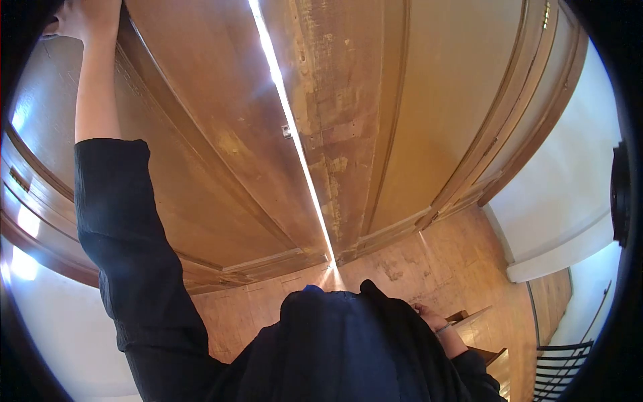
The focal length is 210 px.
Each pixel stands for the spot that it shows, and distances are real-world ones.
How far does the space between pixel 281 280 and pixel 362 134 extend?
1305mm

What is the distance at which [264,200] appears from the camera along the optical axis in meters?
0.490

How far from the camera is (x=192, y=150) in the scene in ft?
0.977

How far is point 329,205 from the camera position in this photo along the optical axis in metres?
0.504

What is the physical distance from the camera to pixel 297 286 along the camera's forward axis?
1319mm

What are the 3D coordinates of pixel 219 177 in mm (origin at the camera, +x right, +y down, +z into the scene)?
(-186, -36, 377)

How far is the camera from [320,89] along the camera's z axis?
22.7cm

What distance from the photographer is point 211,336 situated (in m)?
1.156

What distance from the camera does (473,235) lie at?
126.0 centimetres

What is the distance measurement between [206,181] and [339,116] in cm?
28.2

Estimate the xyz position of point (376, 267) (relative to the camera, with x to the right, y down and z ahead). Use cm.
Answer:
(43.8, 49.8, 132.8)

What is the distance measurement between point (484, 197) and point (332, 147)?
159.1 centimetres

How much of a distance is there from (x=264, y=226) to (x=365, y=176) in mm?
338

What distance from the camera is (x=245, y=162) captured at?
1.151ft

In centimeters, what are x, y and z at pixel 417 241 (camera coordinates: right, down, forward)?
(76.8, 33.8, 136.8)

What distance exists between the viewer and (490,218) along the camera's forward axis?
1231mm
